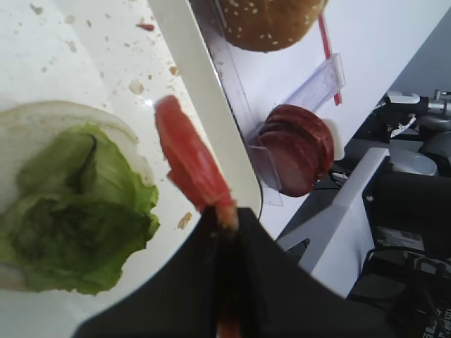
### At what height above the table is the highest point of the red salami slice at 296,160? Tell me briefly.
Its top is 2.4 in up.

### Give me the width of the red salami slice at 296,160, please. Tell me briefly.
Approximately 1.2 in.

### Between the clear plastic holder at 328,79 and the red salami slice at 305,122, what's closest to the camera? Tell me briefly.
Pretty sure it's the red salami slice.

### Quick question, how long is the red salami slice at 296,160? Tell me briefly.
Best guess, 1.9 in.

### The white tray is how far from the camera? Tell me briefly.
7.5 in or so.

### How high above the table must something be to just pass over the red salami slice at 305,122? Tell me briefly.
It reaches 2.4 in.

